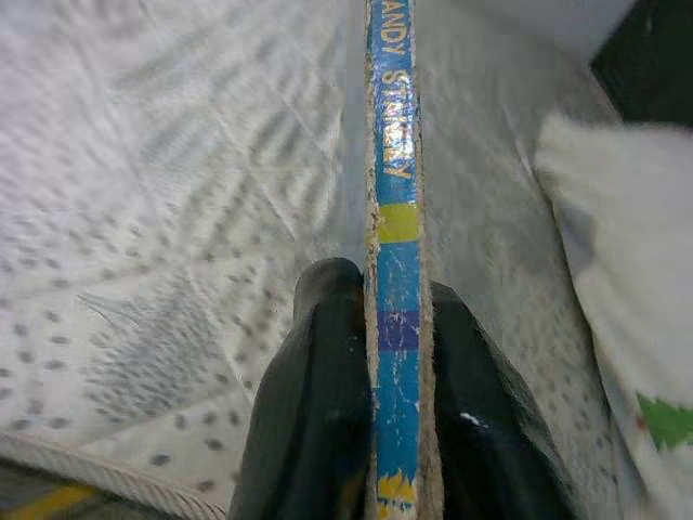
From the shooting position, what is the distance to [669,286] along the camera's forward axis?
364mm

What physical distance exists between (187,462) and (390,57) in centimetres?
24.2

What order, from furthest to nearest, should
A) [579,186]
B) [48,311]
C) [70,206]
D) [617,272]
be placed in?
[579,186], [617,272], [70,206], [48,311]

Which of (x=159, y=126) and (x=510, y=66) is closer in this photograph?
(x=159, y=126)

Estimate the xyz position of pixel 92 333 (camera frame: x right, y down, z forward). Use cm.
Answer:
(-15.9, 4.6, 26.9)

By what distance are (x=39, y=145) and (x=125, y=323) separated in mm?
183

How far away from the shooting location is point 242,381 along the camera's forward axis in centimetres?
28.3

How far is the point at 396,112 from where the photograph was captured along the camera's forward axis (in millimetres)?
73

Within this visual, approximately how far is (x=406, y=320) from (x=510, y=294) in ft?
1.361

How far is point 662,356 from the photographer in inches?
13.14

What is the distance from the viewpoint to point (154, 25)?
53.6cm

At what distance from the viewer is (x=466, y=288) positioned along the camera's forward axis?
42.4 centimetres

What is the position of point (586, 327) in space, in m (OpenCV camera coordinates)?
(0.248, 0.073, 0.457)

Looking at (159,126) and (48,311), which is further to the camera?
(159,126)

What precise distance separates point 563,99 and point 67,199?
0.966 m

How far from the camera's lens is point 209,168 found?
403 millimetres

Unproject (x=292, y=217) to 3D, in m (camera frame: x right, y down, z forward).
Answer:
(-0.052, -0.037, 0.400)

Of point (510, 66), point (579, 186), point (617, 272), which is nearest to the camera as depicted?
point (617, 272)

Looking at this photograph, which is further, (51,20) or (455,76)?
(455,76)

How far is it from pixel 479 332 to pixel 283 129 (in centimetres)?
45.1

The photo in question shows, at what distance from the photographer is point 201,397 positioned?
268 mm

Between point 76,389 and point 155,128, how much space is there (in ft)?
0.850

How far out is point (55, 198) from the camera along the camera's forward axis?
1.060 feet
